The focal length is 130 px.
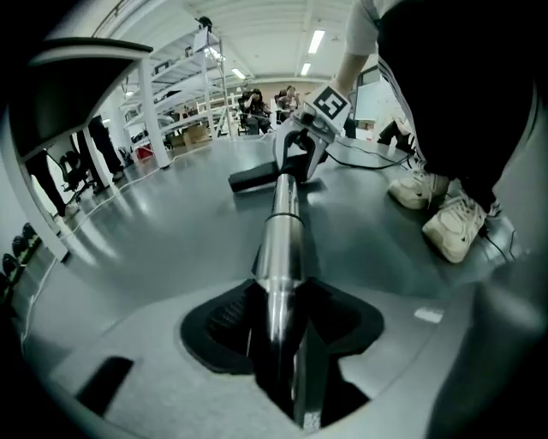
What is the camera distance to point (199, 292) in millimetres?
134

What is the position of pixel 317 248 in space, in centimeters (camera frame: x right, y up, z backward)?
(5.8, -4.4, -18.1)

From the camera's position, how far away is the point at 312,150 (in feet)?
0.88

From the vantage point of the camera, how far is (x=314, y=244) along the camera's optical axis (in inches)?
7.31

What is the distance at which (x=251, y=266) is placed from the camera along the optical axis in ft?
0.54

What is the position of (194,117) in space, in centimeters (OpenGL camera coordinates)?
(-100.4, 122.2, -118.5)

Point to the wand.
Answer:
[282, 244]

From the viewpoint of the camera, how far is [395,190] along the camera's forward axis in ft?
0.82

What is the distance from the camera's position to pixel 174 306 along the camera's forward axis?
0.381 feet

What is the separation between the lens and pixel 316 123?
23.9 centimetres

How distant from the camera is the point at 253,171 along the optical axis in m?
0.29
